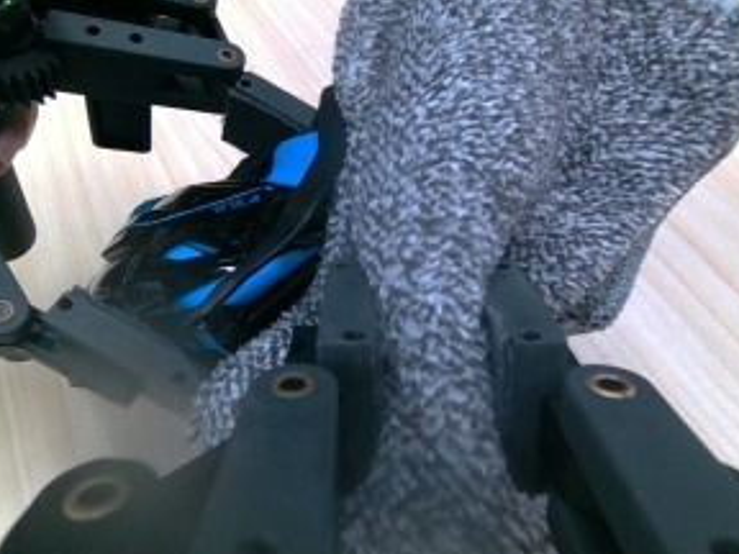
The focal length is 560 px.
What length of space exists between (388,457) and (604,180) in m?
0.07

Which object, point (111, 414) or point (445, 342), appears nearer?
point (445, 342)

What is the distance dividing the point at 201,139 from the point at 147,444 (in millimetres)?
170

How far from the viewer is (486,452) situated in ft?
0.27

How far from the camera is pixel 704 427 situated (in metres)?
0.20

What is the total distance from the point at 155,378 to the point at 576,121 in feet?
0.33

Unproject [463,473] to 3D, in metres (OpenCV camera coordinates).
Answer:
(0.014, 0.028, 0.081)

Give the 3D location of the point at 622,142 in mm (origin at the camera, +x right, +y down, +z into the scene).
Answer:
(51, -27, 111)

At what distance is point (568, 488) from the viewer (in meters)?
0.07

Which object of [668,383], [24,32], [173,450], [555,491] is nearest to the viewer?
[555,491]

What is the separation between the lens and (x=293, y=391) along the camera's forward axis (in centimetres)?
7.2

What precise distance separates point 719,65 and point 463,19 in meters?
0.05

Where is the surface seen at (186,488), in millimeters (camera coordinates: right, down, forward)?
(-20, 24, 62)

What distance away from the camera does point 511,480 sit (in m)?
0.08

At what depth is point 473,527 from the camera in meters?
0.08

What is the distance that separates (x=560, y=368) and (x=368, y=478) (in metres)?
0.03

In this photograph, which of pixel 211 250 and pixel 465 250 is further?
pixel 211 250

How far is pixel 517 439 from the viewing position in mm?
80

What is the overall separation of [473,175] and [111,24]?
108mm

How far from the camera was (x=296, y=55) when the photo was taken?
33.7 cm

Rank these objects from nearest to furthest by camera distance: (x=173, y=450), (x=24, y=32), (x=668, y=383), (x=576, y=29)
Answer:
(x=576, y=29), (x=24, y=32), (x=668, y=383), (x=173, y=450)

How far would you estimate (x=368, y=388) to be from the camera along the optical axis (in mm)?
77

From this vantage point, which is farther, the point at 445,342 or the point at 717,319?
the point at 717,319
